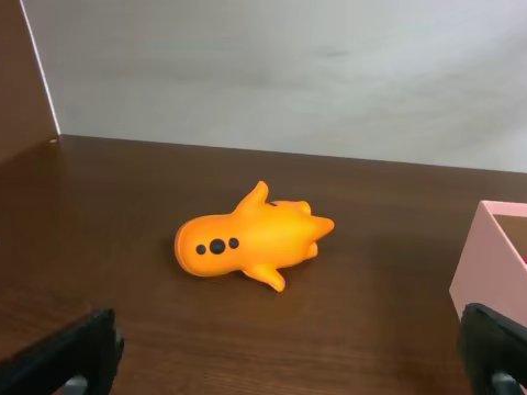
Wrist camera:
Measured against the claw, the orange toy lies left.
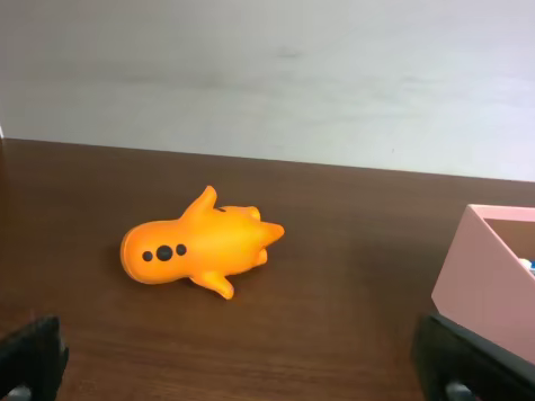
Measured against the claw, the orange toy lies left.
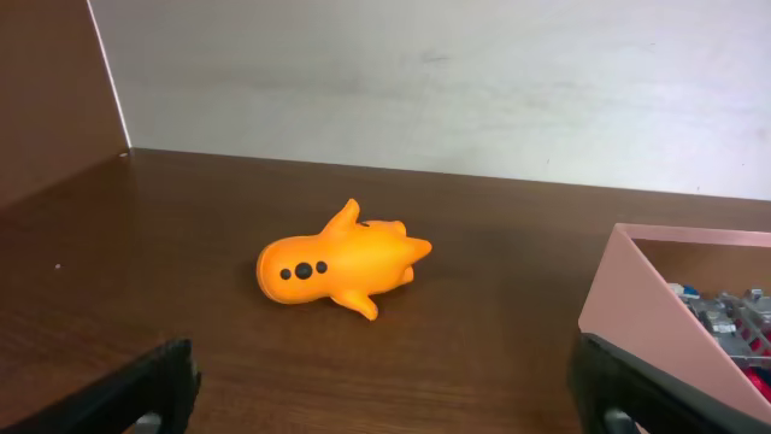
Measured against the claw, the orange toy lies left.
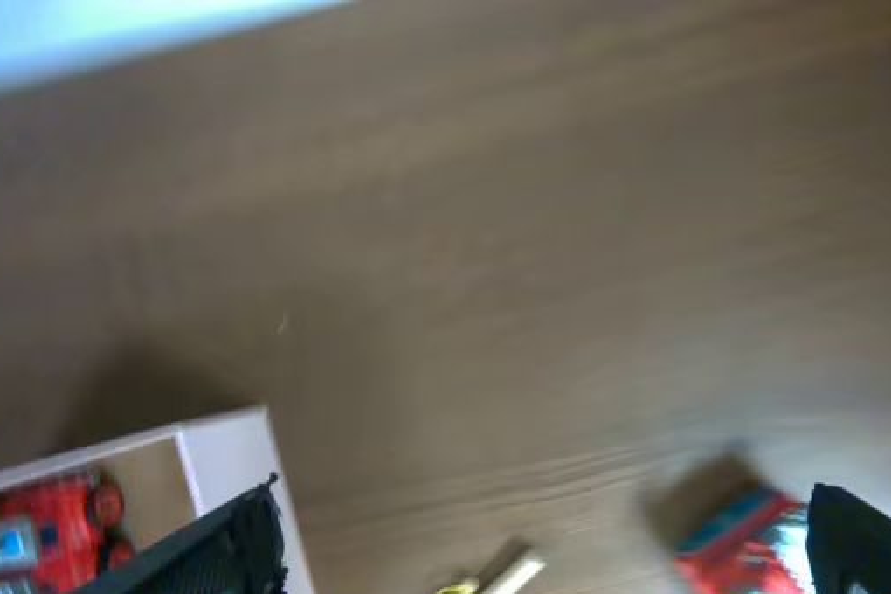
Measured against the claw, the red toy seen at 70,505 lies left.
